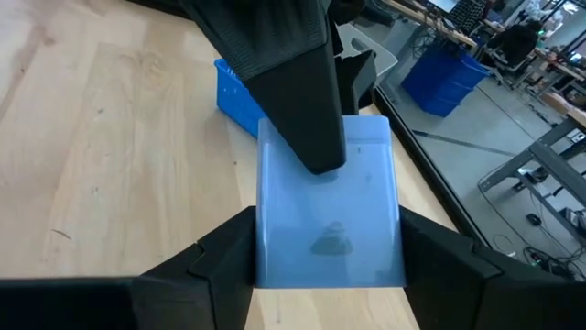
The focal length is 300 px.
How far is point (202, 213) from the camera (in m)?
0.25
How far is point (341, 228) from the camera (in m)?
0.09
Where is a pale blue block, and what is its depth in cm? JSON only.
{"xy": [328, 225], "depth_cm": 8.6}
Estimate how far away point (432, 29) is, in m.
2.45
